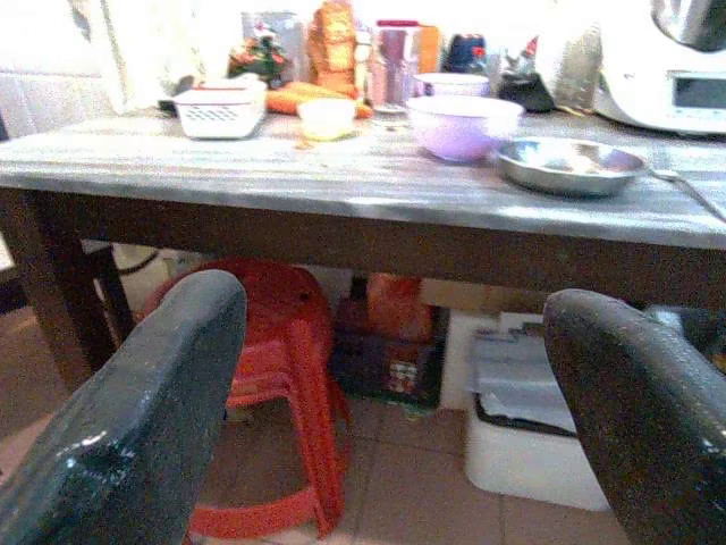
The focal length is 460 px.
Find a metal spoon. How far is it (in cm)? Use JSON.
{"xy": [672, 176], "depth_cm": 53.1}
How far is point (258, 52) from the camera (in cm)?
89.1
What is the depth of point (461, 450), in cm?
104.5
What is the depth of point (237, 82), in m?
0.770
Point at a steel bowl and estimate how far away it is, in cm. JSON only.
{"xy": [575, 158], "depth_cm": 54.0}
